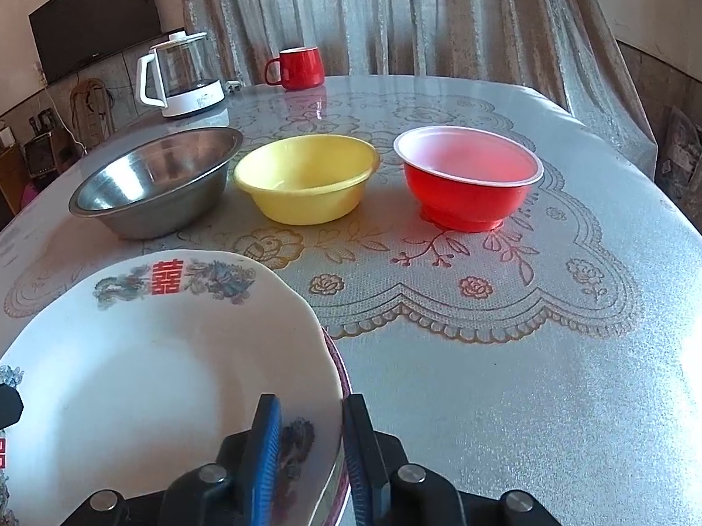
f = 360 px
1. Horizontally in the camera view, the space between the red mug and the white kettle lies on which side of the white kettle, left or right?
Right.
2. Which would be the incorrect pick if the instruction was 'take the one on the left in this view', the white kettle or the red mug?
The red mug.
